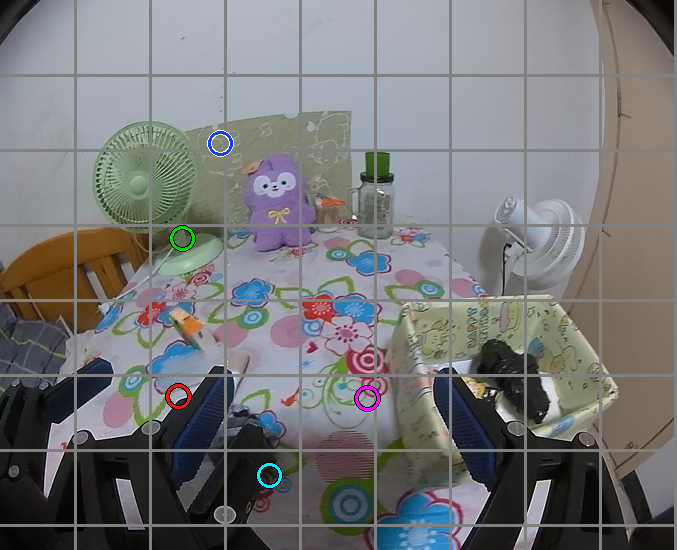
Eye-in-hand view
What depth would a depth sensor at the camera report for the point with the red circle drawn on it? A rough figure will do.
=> roughly 11 in
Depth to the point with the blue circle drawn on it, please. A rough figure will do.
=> roughly 22 in
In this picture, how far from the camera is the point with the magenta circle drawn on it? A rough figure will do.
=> roughly 11 in
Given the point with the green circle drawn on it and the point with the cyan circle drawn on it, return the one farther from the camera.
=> the point with the green circle drawn on it
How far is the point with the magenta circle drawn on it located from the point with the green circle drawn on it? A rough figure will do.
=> roughly 20 in
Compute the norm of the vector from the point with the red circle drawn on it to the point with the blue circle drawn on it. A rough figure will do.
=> roughly 22 in
